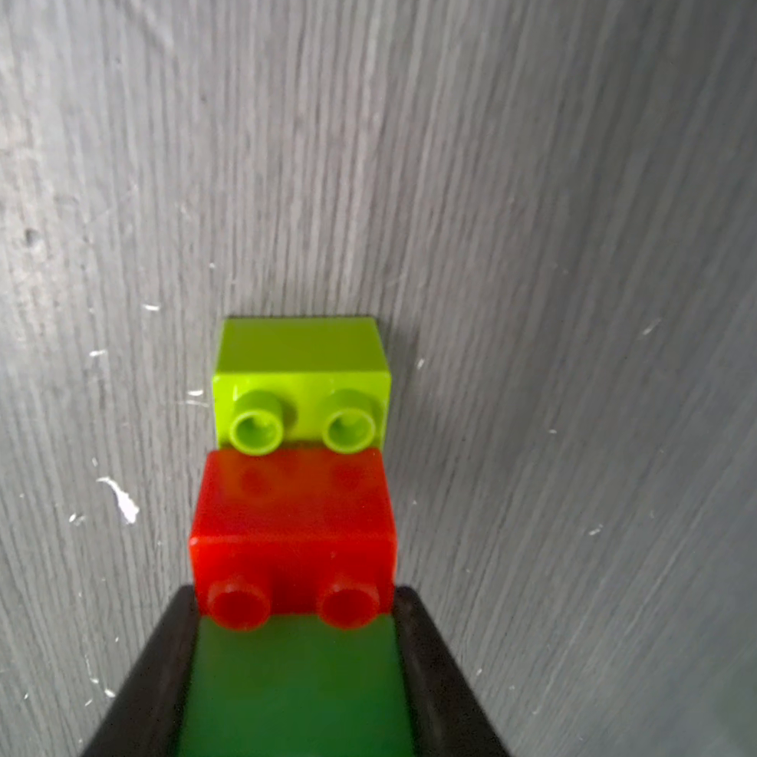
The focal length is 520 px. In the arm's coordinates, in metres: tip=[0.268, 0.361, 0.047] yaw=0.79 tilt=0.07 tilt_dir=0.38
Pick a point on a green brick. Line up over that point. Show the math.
Green brick: at (295, 699)
Going straight down, the gripper lands at: (305, 467)
Error right in the image ≈ -0.004 m
Error up in the image ≈ 0.013 m (measured parallel to the ground, though from here the point appears below the landing spot)
Image right, in the arm's axes = (cos(yaw), sin(yaw)) = (cos(0.79), sin(0.79)) = (0.704, 0.710)
Image up, in the arm's axes = (-sin(yaw), cos(yaw)) = (-0.710, 0.704)
Move = error right × image right + error up × image up = -0.004 × (0.704, 0.710) + 0.013 × (-0.710, 0.704) = (-0.012, 0.006) m
New position = tip + move = (0.268, 0.361) + (-0.012, 0.006) = (0.256, 0.367) m
Distance to move = √((-0.012)² + 0.006²) = 0.013 m
Lined up already (within 0.02 m)? 0.013 < 0.02, so yes
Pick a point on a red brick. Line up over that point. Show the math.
Red brick: at (291, 529)
Going straight down, the gripper lands at: (305, 467)
Error right in the image ≈ -0.004 m
Error up in the image ≈ 0.027 m (measured parallel to the ground, though from here the point appears below the landing spot)
Image right, in the arm's axes = (cos(yaw), sin(yaw)) = (cos(0.79), sin(0.79)) = (0.704, 0.710)
Image up, in the arm's axes = (-sin(yaw), cos(yaw)) = (-0.710, 0.704)
Move = error right × image right + error up × image up = -0.004 × (0.704, 0.710) + 0.027 × (-0.710, 0.704) = (-0.022, 0.016) m
New position = tip + move = (0.268, 0.361) + (-0.022, 0.016) = (0.246, 0.377) m
Distance to move = √((-0.022)² + 0.016²) = 0.027 m
Lined up already (within 0.02 m)? 0.027 ≥ 0.02, so no
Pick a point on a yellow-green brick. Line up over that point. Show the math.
Yellow-green brick: at (299, 363)
Going straight down, the gripper lands at: (305, 467)
Error right in the image ≈ -0.002 m
Error up in the image ≈ 0.040 m
Image right, in the arm's axes = (cos(yaw), sin(yaw)) = (cos(0.79), sin(0.79)) = (0.704, 0.710)
Image up, in the arm's axes = (-sin(yaw), cos(yaw)) = (-0.710, 0.704)
Move = error right × image right + error up × image up = -0.002 × (0.704, 0.710) + 0.040 × (-0.710, 0.704) = (-0.030, 0.027) m
New position = tip + move = (0.268, 0.361) + (-0.030, 0.027) = (0.238, 0.388) m
Distance to move = √((-0.030)² + 0.027²) = 0.040 m
Lined up already (within 0.02 m)? 0.040 ≥ 0.02, so no
